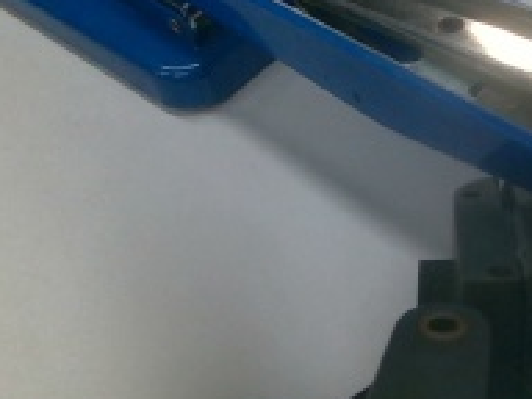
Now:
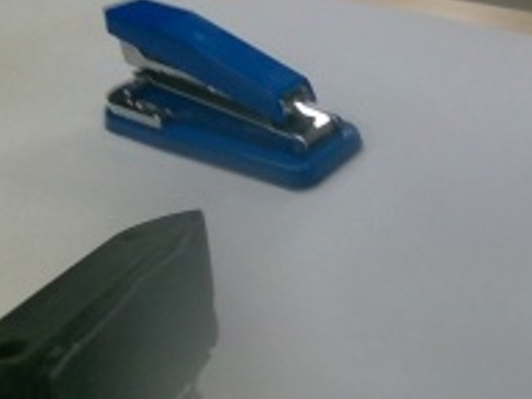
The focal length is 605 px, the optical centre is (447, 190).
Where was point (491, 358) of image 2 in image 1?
out of view
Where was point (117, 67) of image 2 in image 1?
out of view
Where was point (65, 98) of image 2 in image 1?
out of view
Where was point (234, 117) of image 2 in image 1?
out of view
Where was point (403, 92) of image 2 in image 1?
out of view
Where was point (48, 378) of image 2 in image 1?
on the gripper
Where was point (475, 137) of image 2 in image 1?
out of view
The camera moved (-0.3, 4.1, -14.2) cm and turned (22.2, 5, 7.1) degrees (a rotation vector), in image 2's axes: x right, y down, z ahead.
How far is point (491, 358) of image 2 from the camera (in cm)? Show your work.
Same point in image 1: out of view, so can't triangulate
Depth by eye ≈ 19.2 cm
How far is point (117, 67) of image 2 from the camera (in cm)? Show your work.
Same point in image 1: out of view, so can't triangulate
Depth by eye ≈ 36.9 cm
